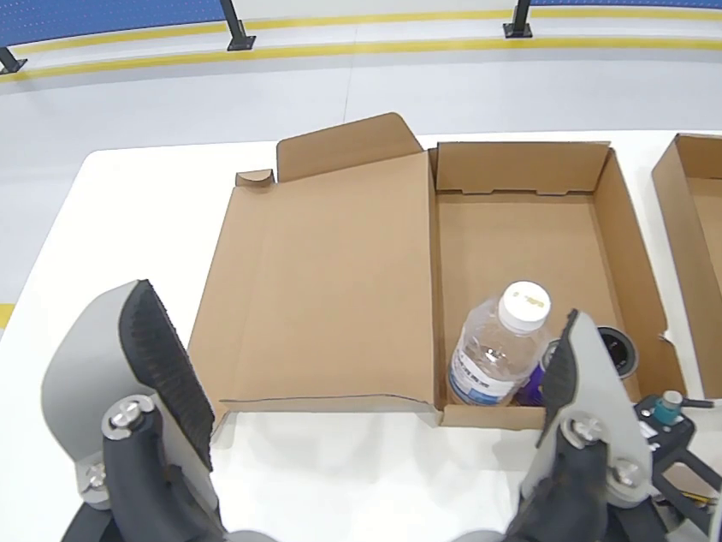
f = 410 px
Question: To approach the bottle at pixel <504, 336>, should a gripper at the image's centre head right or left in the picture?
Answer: Right.

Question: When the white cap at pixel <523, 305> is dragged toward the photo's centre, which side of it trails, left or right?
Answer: Right.

